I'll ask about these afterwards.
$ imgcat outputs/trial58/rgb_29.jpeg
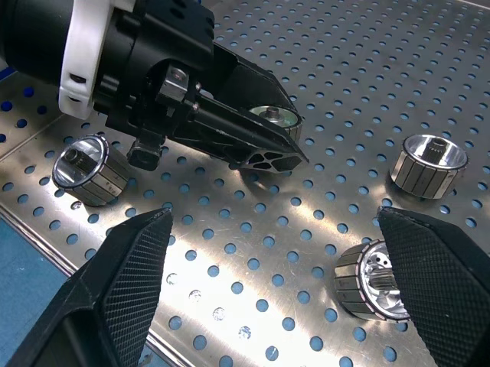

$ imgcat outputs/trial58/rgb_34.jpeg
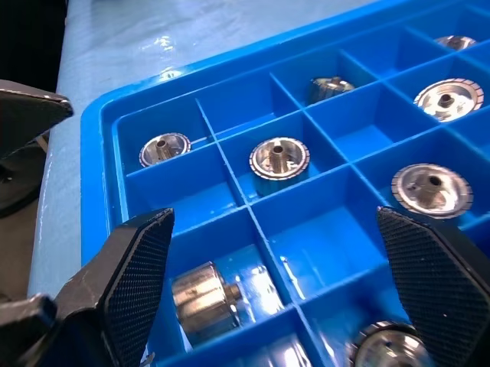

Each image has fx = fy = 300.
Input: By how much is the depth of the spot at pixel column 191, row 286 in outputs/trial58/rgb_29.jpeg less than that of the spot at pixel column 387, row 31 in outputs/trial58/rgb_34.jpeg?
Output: 4 centimetres.
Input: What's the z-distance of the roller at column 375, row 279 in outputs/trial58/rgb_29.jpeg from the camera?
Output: 15 centimetres.
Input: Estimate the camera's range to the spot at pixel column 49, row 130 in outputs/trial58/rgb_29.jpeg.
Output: 22 centimetres.
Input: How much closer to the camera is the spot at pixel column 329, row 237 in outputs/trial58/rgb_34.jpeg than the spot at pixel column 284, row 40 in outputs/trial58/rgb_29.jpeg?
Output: 12 centimetres.
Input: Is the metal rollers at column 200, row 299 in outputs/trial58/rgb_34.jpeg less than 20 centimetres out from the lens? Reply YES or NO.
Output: YES.
